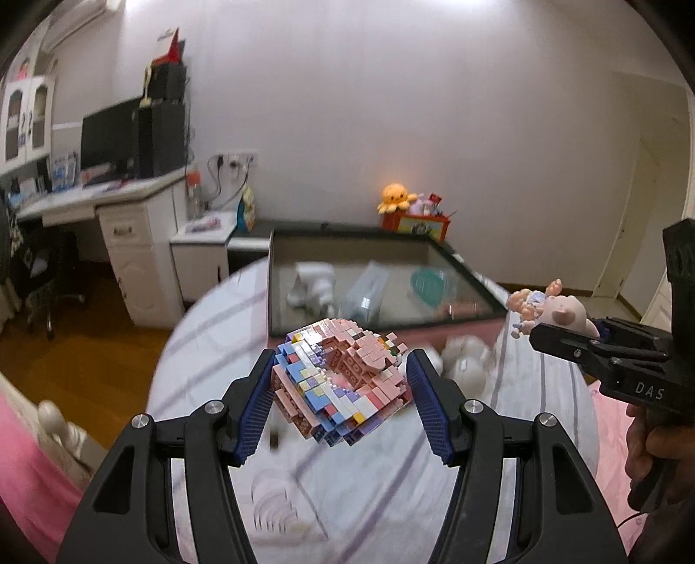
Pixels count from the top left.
[request] Depth comparison between the surface at (367, 119) and the striped bedspread seen at (374, 486): which is farther?
[reply] the surface at (367, 119)
[request] Depth comparison between the surface at (149, 153) and the surface at (446, 198): which is farther?
[reply] the surface at (446, 198)
[request] Depth comparison between the surface at (511, 200) and the surface at (358, 83): which is farther?
[reply] the surface at (511, 200)
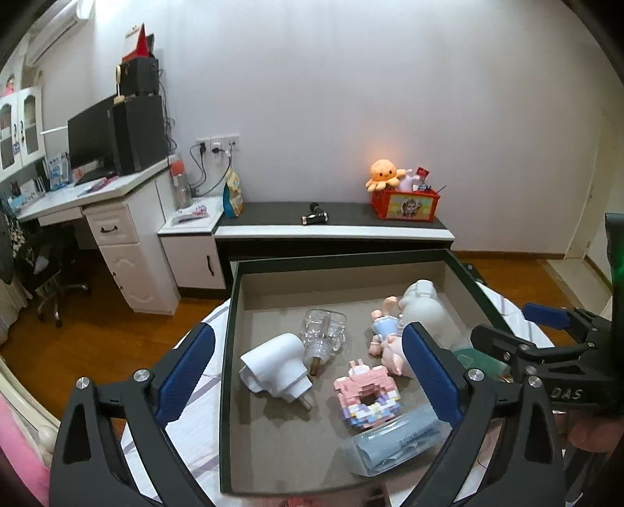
[request] Depth comparison between the white plug adapter seen at (273, 374) and the surface at (103, 281): which is farther?
[reply] the surface at (103, 281)
[request] Depth comparison between the white figurine seen at (423, 308) and the surface at (270, 413): which is farther?
[reply] the white figurine seen at (423, 308)
[request] Depth comparison between the low dark-topped cabinet seen at (335, 230) and the pink block toy seen at (367, 394): which is farther?
[reply] the low dark-topped cabinet
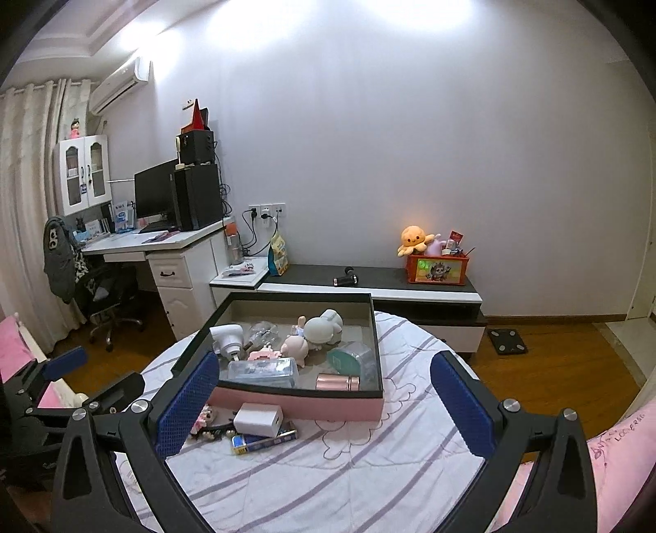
[request] Depth comparison between the red toy box seen at (437, 269) and the charger cube seen at (258, 420): which is farther?
[reply] the red toy box
[request] Depth comparison between the surface at (455, 176) and the surface at (127, 147): which is farther?
[reply] the surface at (127, 147)
[request] Depth comparison between the surface at (148, 348) and the surface at (413, 89): which is farther?
[reply] the surface at (148, 348)
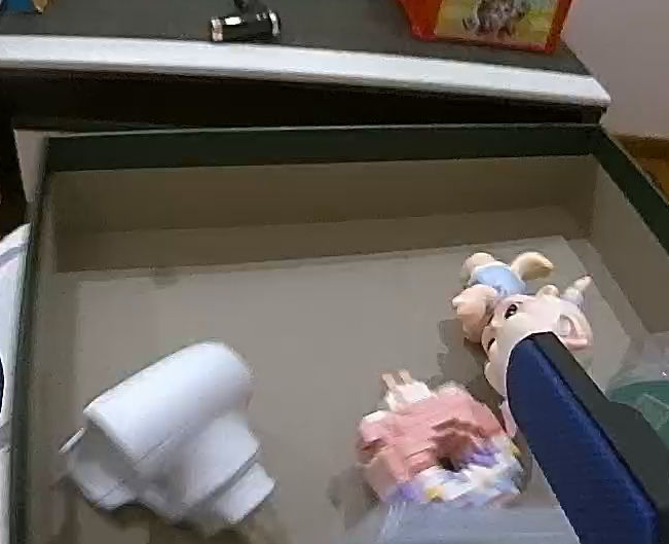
[request] Depth comparison between the low cabinet seen at (295, 16) and the pink block toy seen at (434, 443): which is farther?
[reply] the low cabinet
[request] Depth comparison between the small dark gadget seen at (246, 22) and the dark-rimmed tray seen at (317, 144): which is farther?
[reply] the small dark gadget
[request] Depth comparison between the surface at (53, 252) and the surface at (66, 49): which is farther?
[reply] the surface at (66, 49)
